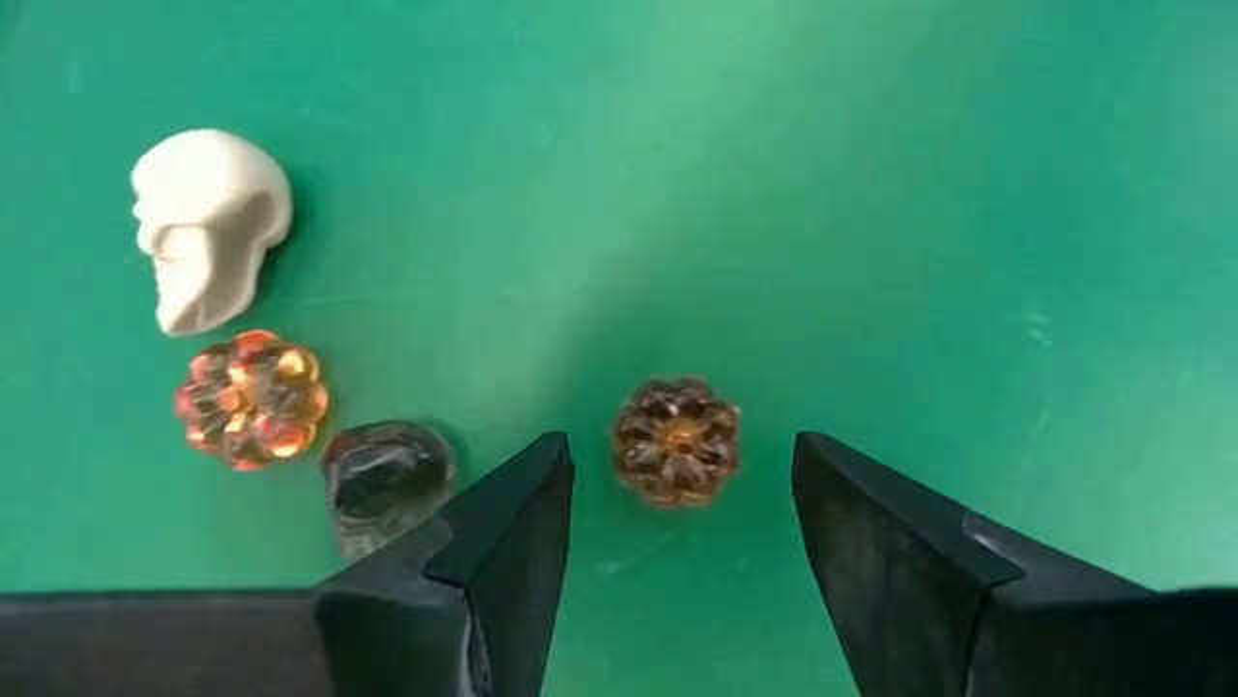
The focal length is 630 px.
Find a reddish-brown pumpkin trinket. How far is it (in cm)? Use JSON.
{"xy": [677, 440], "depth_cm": 10.7}
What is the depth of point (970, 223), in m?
0.115
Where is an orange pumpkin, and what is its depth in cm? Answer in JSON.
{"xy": [254, 395], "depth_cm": 10.3}
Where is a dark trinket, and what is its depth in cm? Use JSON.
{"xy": [389, 475], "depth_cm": 10.3}
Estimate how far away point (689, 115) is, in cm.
11.5
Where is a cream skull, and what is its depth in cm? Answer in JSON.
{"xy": [209, 223], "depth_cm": 9.5}
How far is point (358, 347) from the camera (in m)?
0.110
